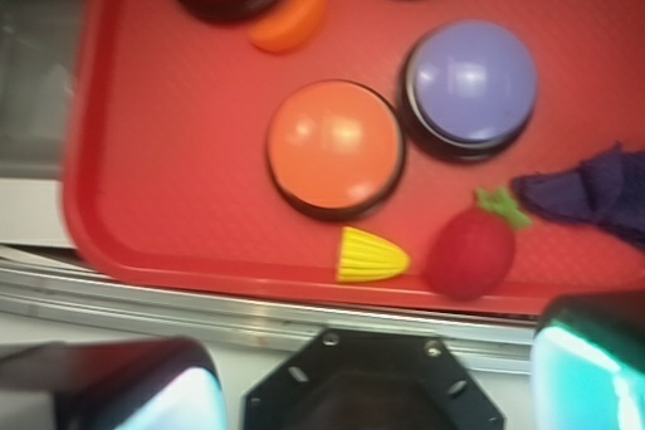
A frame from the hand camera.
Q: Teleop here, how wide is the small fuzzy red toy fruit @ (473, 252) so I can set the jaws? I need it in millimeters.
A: Around 44 millimeters
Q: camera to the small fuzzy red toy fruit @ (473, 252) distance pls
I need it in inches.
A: Around 9.0 inches
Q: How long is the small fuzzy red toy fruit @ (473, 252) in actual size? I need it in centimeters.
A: Around 7.4 centimeters
